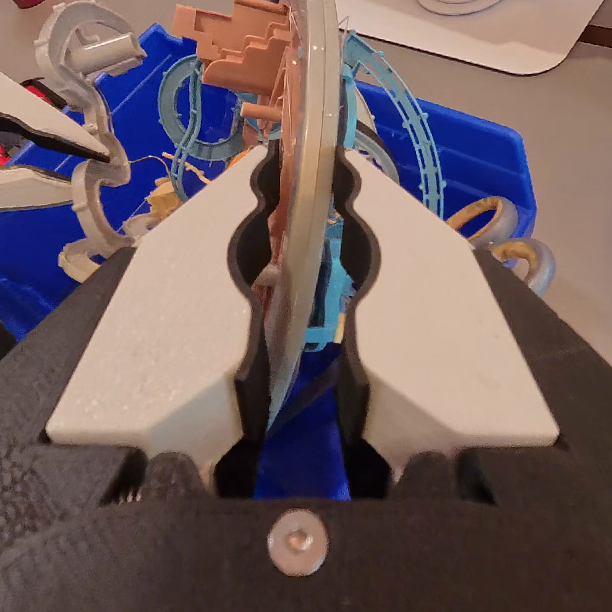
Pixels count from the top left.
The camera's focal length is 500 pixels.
**Identify whichever of point (368, 368) and point (83, 52) lies farther from the camera.**
Point (83, 52).

**Depth ordering question: point (345, 13) in front of point (15, 323) relative to the camera? (yes/no)**
No.

**distance from point (596, 423) to point (478, 371), in inches?**
0.6 inches.

**What's the distance from my viewpoint to point (78, 400), in inches?**
2.8 inches.

**I'd like to know the distance between point (15, 323) and point (368, 368). Use inches.**
9.3 inches.

**Estimate the distance from the camera to point (478, 371). Use inches.**
3.0 inches.

**Can you tell how far point (596, 423) is from the camera, in inches?**
2.7 inches.

